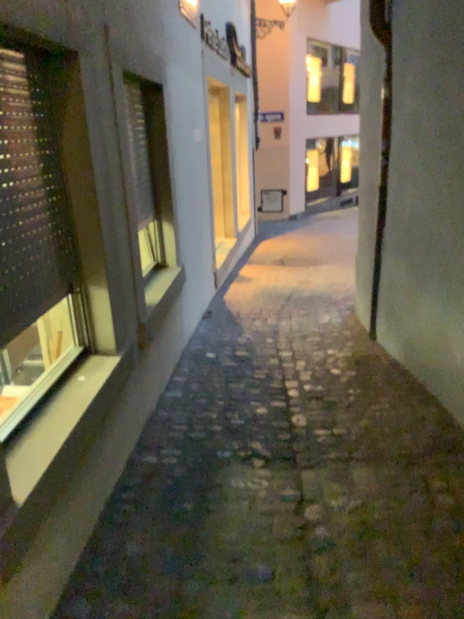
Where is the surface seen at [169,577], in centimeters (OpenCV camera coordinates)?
(-20, 90, 166)

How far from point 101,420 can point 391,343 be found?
2.22m

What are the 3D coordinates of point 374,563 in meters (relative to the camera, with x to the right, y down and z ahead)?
(0.48, 0.88, 1.71)

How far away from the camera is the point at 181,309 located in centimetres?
367

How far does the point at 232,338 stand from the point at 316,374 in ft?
3.00

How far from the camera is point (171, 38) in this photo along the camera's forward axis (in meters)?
3.38

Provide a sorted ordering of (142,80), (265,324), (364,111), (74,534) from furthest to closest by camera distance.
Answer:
(265,324) → (364,111) → (142,80) → (74,534)

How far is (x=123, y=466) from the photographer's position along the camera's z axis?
224 cm

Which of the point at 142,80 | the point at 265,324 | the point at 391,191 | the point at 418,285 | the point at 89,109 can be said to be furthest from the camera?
the point at 265,324

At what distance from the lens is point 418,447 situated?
2.36 metres

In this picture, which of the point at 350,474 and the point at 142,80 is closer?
the point at 350,474

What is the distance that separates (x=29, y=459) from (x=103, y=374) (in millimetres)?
576

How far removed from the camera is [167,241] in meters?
3.32

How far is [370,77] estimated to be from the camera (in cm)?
357

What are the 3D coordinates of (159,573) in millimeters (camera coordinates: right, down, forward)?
(-238, 900, 1684)

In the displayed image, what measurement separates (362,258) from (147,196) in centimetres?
185

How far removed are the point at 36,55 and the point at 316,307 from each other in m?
3.64

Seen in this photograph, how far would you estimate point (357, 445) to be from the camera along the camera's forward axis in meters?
2.44

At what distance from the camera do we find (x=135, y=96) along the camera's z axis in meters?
2.52

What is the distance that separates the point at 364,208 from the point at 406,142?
761 millimetres

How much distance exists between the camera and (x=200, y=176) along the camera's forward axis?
14.6ft

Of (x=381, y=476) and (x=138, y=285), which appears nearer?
(x=381, y=476)

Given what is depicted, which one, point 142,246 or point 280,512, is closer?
point 280,512
